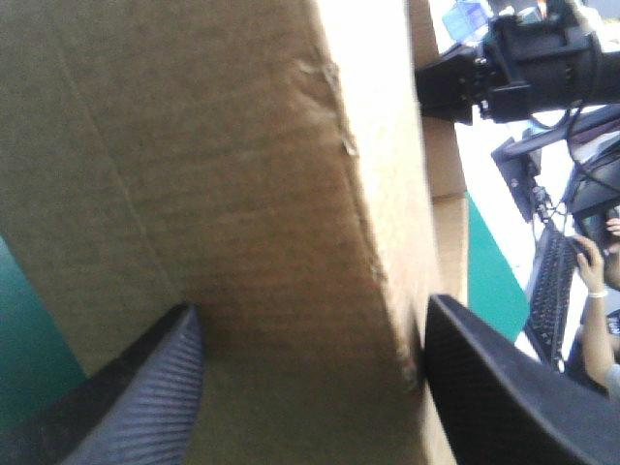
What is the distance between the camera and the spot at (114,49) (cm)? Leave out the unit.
9.4
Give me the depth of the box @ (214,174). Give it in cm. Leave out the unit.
9.9
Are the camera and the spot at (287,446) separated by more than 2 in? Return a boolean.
true
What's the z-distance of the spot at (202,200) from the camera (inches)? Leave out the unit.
4.0
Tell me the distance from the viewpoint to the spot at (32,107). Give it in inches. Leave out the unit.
4.2
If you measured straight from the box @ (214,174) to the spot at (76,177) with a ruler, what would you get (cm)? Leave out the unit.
3.6
